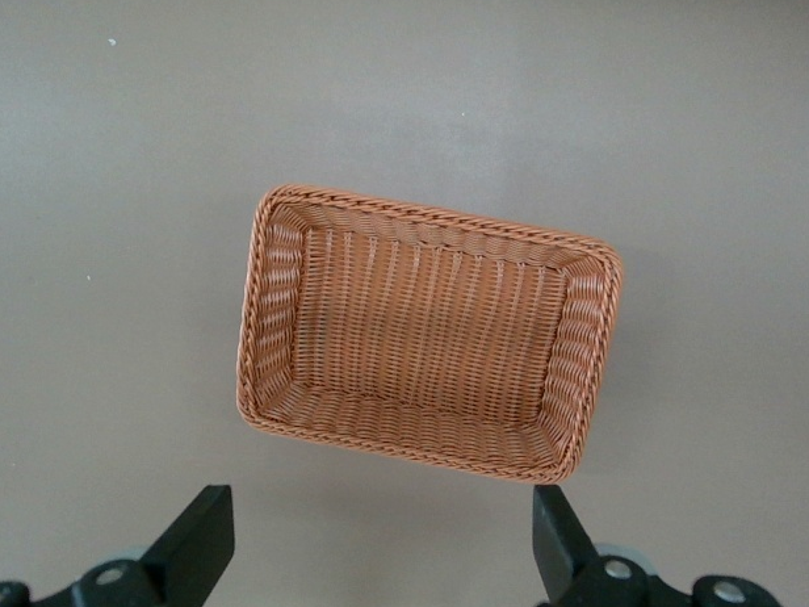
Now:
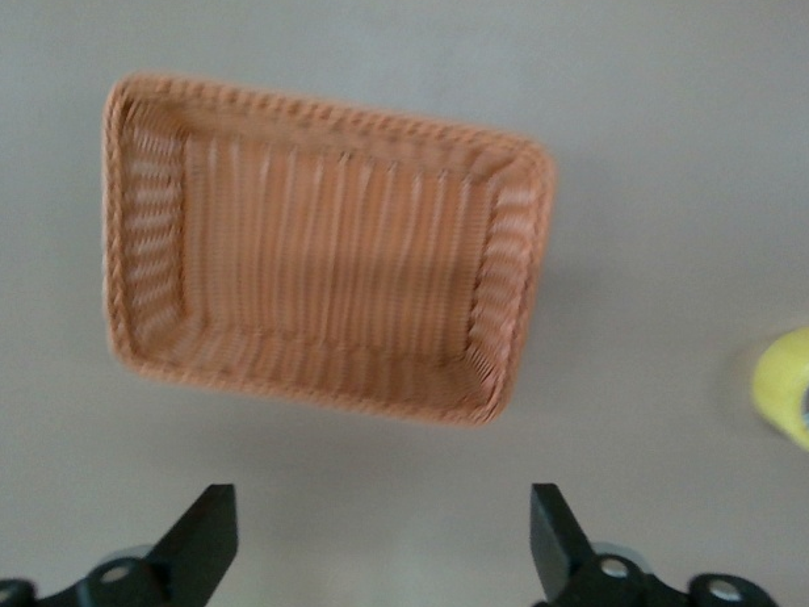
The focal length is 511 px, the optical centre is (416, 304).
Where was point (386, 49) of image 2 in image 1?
[476, 162]
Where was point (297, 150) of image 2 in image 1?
[398, 243]
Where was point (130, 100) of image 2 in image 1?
[277, 203]
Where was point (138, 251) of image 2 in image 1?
[266, 322]
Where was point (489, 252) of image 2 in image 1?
[561, 331]
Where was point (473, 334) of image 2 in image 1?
[545, 401]
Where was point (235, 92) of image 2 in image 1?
[360, 200]
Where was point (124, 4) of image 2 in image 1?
[267, 127]
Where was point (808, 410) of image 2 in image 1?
out of view
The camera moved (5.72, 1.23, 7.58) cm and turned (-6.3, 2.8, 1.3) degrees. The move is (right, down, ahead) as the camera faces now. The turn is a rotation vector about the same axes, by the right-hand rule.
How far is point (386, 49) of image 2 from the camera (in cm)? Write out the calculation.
Match in image 1: (476, 162)
Lens distortion: small
Without the rotation = (476, 162) rotated by (6.3, -2.8, -1.3) degrees = (449, 99)
Shift in x = 449 − 386 = 63 px
Pixels from centre = 449 − 416 = 33 px
Depth = (focal length × move right − pixels from centre × move ahead) ÷ shift = (511 × 5.72 − 33 × 7.58) ÷ 63 = (2922.92 − 250.14) ÷ 63 = 2672.78 ÷ 63 = 42.4 cm
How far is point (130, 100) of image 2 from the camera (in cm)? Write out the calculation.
Match in image 1: (277, 203)
Lens distortion: small
Without the rotation = (277, 203) rotated by (6.3, -2.8, -1.3) degrees = (242, 145)
Shift in x = 242 − 130 = 112 px
Pixels from centre = 242 − 416 = -174 px
Depth = (focal length × move right − pixels from centre × move ahead) ÷ shift = (511 × 5.72 − (-174) × 7.58) ÷ 112 = (2922.92 − (-1318.92)) ÷ 112 = 4241.84 ÷ 112 = 37.9 cm
